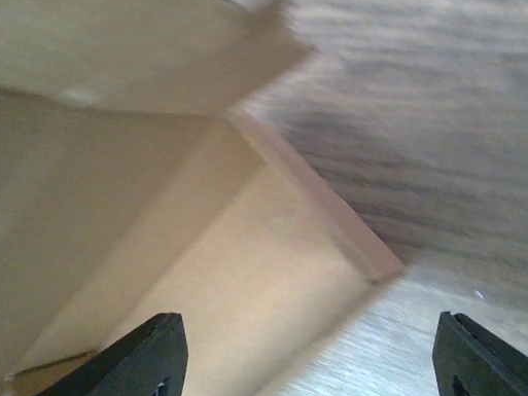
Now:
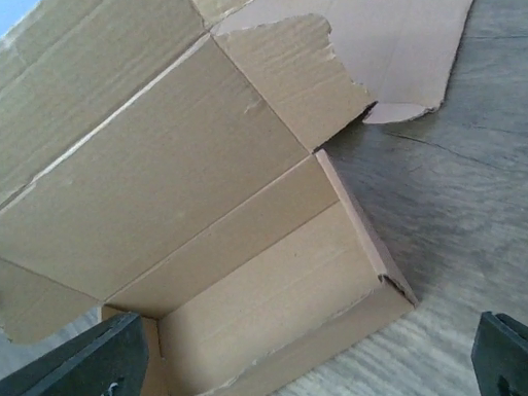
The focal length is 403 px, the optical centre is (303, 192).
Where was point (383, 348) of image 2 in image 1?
[404, 26]
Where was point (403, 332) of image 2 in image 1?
[423, 1]
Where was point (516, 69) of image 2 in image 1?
out of view
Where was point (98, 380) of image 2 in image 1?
on the gripper
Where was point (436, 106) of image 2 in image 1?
out of view
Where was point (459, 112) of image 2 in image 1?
out of view
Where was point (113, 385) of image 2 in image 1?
on the gripper
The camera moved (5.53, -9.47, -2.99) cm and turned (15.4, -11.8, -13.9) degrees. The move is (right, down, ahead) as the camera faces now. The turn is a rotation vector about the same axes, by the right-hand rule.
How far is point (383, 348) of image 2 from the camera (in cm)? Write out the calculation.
Same point in image 1: (404, 26)
Lens distortion: small
With the camera's turn undone = (404, 26) rotated by (-15.4, 11.8, 13.9) degrees = (514, 173)
Disparity in y = 173 - 348 = -175 px
Pixels from centre = 173 - 192 = -19 px
Depth = (focal length * move down - pixels from centre * move ahead) / disparity = (403 * (-9.47) - (-19) * (-2.99)) / (-175) = (-3816.41 - 56.81) / (-175) = -3873.22 / (-175) = 22.1 cm
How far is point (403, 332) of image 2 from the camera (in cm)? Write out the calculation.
Same point in image 1: (423, 1)
Lens distortion: small
With the camera's turn undone = (423, 1) rotated by (-15.4, 11.8, 13.9) degrees = (538, 153)
Disparity in y = 153 - 332 = -179 px
Pixels from centre = 153 - 192 = -39 px
Depth = (focal length * move down - pixels from centre * move ahead) / disparity = (403 * (-9.47) - (-39) * (-2.99)) / (-179) = (-3816.41 - 116.61) / (-179) = -3933.02 / (-179) = 22.0 cm
